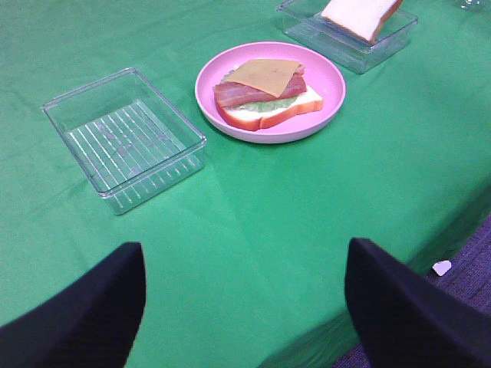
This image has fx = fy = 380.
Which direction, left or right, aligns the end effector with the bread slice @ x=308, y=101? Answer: Right, that's it.
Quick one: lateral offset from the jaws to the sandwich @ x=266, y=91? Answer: It's 3.7 cm right.
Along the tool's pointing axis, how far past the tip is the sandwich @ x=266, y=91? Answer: The sandwich @ x=266, y=91 is 41.9 cm ahead.
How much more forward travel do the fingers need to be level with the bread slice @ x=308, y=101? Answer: Around 41.6 cm forward.
